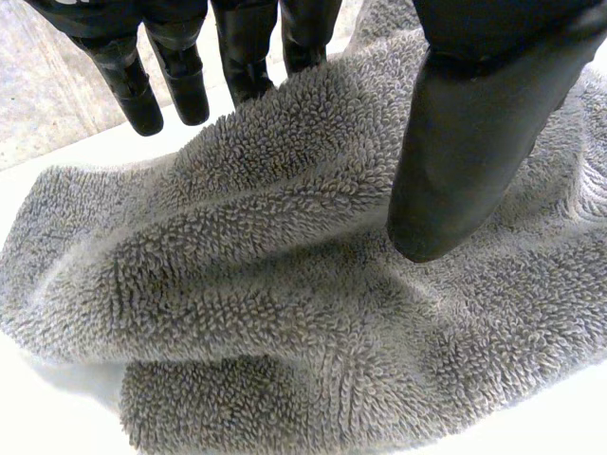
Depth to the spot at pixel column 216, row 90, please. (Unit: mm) Approximately 719 mm.
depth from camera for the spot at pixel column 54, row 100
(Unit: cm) Roughly 57.5 cm from the viewpoint.
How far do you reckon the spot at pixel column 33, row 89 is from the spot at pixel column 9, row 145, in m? Roughly 0.091 m.
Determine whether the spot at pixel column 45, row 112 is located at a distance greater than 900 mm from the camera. No
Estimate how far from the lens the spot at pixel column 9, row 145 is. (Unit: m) Around 0.554 m.
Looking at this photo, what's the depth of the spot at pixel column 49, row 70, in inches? Maybe 22.1 in.
